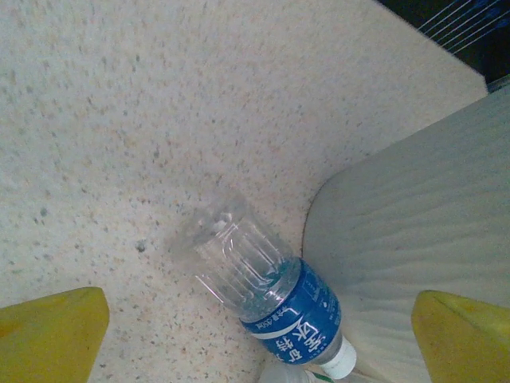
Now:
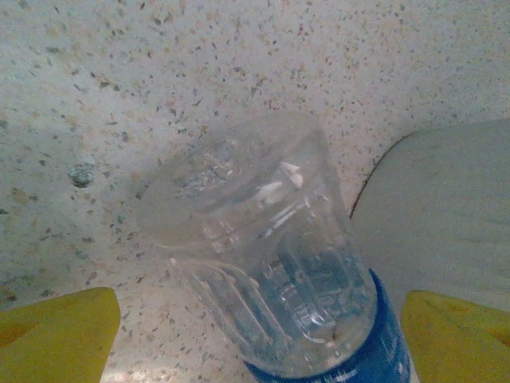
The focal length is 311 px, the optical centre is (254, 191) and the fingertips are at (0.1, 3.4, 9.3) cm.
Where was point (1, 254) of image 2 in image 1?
[114, 289]
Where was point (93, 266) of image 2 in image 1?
[154, 290]
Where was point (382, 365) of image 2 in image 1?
[309, 303]
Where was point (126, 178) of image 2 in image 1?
[161, 243]
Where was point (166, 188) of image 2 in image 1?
[180, 242]
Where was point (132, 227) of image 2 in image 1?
[169, 267]
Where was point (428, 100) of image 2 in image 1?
[340, 151]
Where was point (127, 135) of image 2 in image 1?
[158, 222]
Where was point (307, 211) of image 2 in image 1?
[238, 230]
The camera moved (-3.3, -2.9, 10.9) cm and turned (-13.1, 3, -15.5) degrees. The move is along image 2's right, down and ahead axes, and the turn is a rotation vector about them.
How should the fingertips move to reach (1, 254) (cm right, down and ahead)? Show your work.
Match in image 1: (114, 289)
Lens distortion: small
Without the rotation = (114, 289) rotated by (13.1, -3, 15.5) degrees = (87, 175)
Disparity in x = 87 - 1 = 86 px
Pixels from centre = 87 - 254 = -167 px
Depth = (focal length * move right - pixels from centre * move ahead) / disparity = (311 * (-3.3) - (-167) * 10.9) / 86 = (-1026.3 - (-1820.3)) / 86 = 794 / 86 = 9.2 cm
Right of the camera = (x - centre x) * depth / focal length = (1 - 254) * 9.2 / 311 = -7.5 cm
Down from the camera = (y - centre y) * depth / focal length = (254 - 191) * 9.2 / 311 = 1.9 cm
From the fingertips = (right, down, depth) - fingertips = (-7.5, 1.9, 9.2) - (0.1, 3.4, 9.3) = (-7.6, -1.5, -0.1) cm
Between the fingers? no
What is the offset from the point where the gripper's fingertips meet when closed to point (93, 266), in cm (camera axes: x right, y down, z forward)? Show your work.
Match in image 1: (154, 290)
Lens distortion: small
Without the rotation = (154, 290) rotated by (13.1, -3, 15.5) degrees = (127, 186)
Disparity in y = 186 - 266 = -80 px
Pixels from centre = 186 - 191 = -5 px
Depth = (focal length * move down - pixels from centre * move ahead) / disparity = (311 * (-2.9) - (-5) * 10.9) / (-80) = (-901.9 - (-54.5)) / (-80) = -847.4 / (-80) = 10.6 cm
Right of the camera = (x - centre x) * depth / focal length = (93 - 254) * 10.6 / 311 = -5.5 cm
Down from the camera = (y - centre y) * depth / focal length = (266 - 191) * 10.6 / 311 = 2.6 cm
From the fingertips = (right, down, depth) - fingertips = (-5.5, 2.6, 10.6) - (0.1, 3.4, 9.3) = (-5.6, -0.8, 1.3) cm
Between the fingers? no
